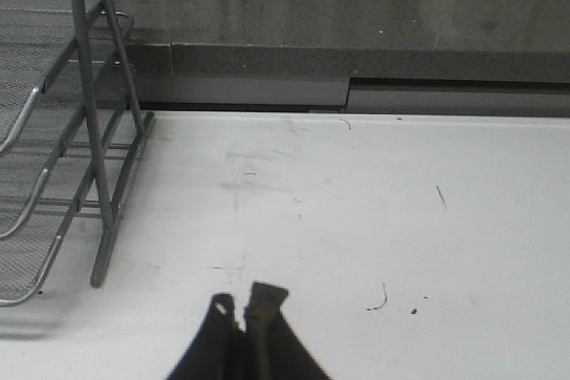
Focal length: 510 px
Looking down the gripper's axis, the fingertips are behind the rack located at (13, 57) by 36.5 cm.
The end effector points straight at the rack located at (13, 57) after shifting 19.9 cm to the left and 2.0 cm up.
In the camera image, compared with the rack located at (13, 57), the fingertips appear lower.
